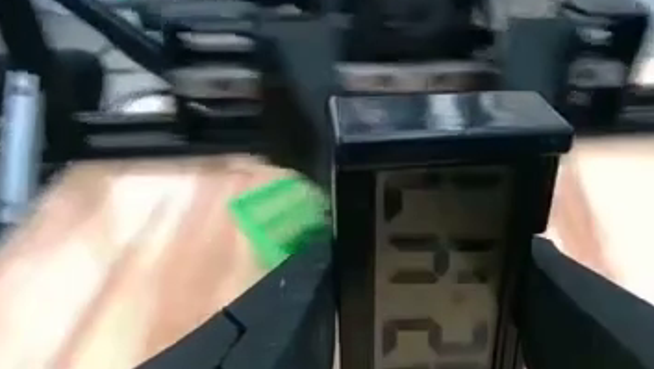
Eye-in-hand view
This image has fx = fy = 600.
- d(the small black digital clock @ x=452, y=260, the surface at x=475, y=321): 1.4 cm
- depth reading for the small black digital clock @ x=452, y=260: 9.6 cm
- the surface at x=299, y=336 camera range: 7.3 cm
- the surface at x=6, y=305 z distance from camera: 50.5 cm
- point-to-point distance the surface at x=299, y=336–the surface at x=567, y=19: 17.3 cm
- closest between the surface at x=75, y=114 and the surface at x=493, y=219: The surface at x=493, y=219
